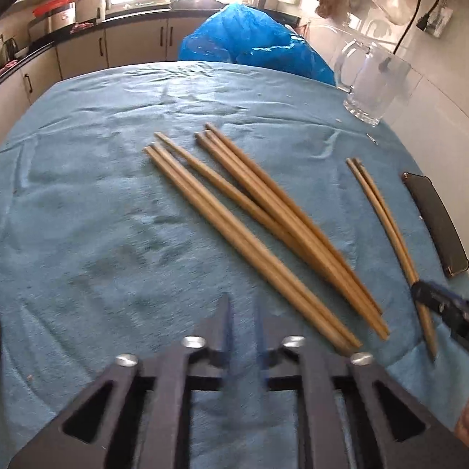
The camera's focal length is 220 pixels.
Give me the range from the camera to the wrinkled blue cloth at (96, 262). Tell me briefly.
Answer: In this image, the depth of the wrinkled blue cloth at (96, 262) is roughly 12.5 centimeters.
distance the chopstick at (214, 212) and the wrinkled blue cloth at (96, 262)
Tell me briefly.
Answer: The chopstick at (214, 212) and the wrinkled blue cloth at (96, 262) are 9.1 centimeters apart.
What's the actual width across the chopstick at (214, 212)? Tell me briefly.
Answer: Width-wise, the chopstick at (214, 212) comes in at 1.5 centimeters.
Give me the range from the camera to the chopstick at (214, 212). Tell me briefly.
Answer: The chopstick at (214, 212) sits 15.4 centimeters from the camera.
